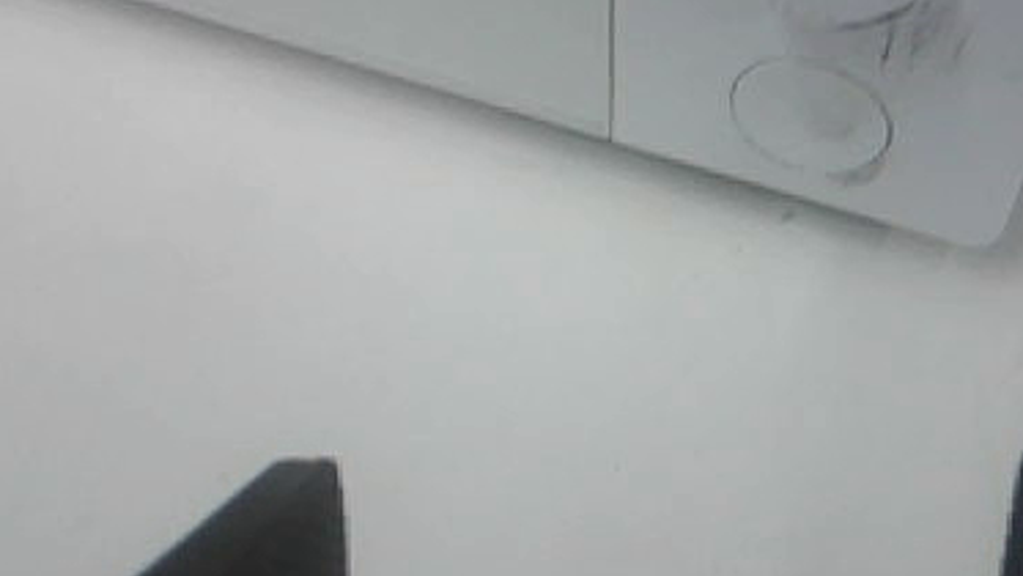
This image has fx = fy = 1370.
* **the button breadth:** 4 centimeters
